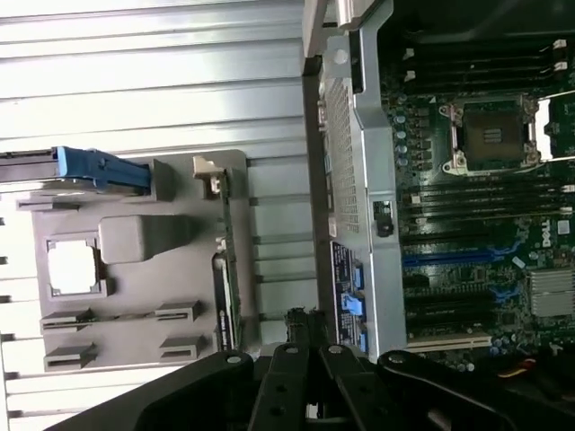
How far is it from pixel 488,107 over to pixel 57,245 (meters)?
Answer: Around 0.441 m.
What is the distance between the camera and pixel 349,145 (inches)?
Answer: It's about 8.9 in away.
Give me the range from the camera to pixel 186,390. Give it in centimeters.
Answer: About 8.6 cm.
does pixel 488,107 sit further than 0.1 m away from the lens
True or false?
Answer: True
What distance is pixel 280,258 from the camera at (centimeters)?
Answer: Estimated at 36.3 cm.
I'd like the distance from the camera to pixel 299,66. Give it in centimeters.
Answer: About 35.7 cm from the camera.
